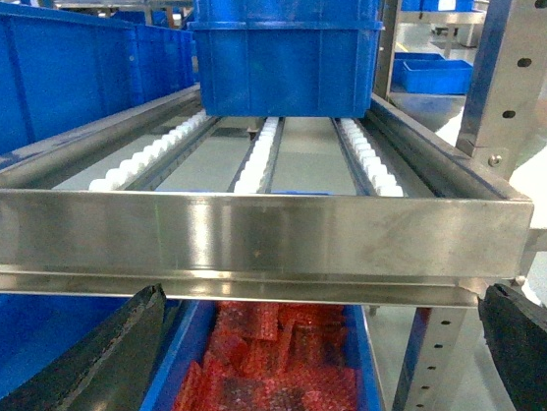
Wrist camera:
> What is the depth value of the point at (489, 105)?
38.0 cm
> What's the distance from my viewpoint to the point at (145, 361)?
9.1 cm
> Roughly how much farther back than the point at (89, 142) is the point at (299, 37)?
19.1 cm
